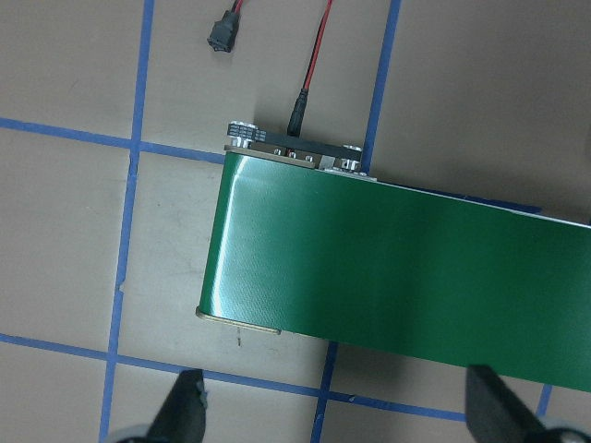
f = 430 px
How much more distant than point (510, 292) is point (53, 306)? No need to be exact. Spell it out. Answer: Nine centimetres
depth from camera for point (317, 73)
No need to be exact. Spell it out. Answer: Forty-three centimetres
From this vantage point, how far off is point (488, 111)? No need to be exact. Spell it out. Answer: Forty-three centimetres
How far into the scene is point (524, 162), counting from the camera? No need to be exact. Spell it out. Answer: Forty-three centimetres
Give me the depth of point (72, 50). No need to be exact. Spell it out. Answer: Forty-three centimetres
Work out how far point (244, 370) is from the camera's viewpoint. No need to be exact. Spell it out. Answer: Forty-seven centimetres
